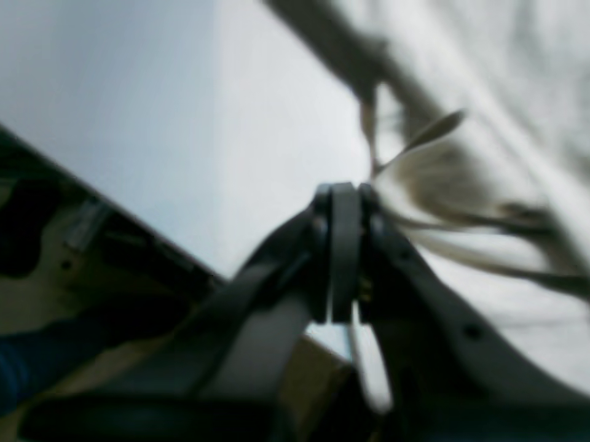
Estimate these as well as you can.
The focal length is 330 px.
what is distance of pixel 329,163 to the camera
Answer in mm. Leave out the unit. 152
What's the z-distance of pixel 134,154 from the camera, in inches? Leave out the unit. 6.3
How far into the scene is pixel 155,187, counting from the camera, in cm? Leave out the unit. 15.9
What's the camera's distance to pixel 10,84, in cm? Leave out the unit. 16.3
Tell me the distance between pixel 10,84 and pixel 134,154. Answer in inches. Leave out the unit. 2.4
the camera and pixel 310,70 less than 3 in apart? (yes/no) no
